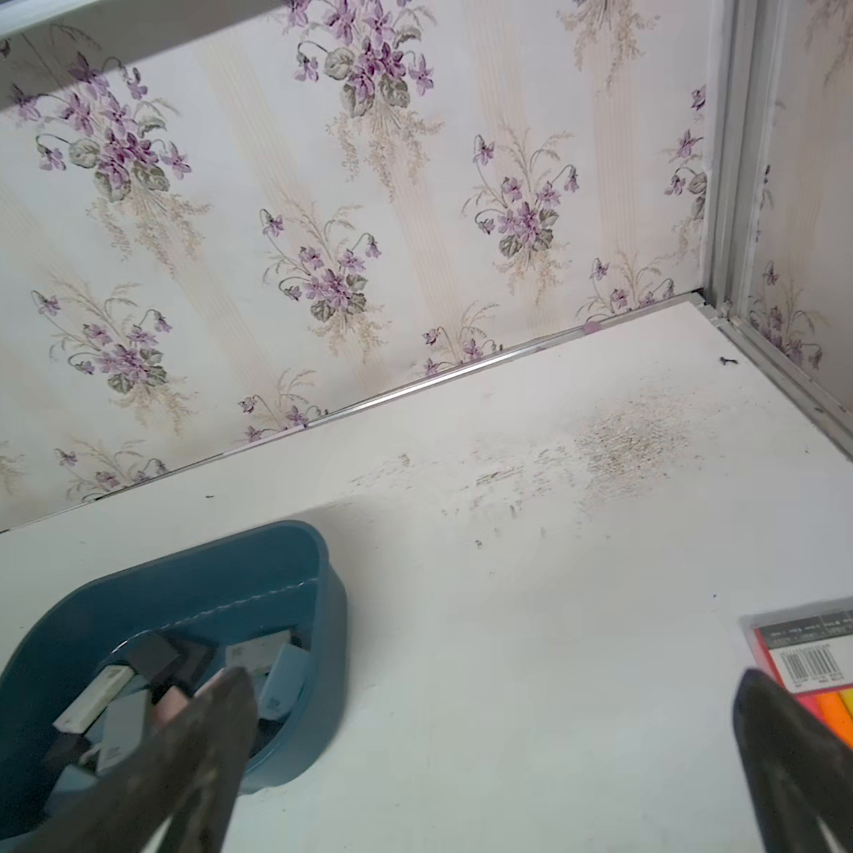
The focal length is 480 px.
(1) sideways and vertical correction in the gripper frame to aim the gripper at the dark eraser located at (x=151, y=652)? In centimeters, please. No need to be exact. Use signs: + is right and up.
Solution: -27, -23
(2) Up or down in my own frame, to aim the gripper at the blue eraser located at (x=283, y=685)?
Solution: down
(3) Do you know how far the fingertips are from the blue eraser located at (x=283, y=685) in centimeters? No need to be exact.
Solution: 31
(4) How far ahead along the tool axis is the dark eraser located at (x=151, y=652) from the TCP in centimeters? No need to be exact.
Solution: 20
